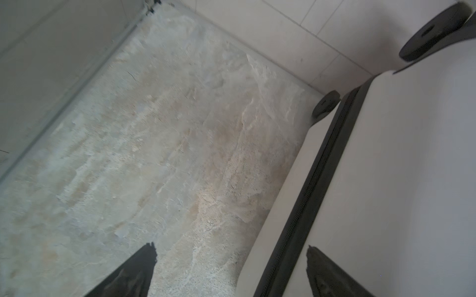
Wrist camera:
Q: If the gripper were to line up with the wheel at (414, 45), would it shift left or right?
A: right
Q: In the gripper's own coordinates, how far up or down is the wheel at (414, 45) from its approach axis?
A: 4.4 in up.
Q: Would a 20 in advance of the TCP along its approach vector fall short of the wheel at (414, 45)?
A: No.
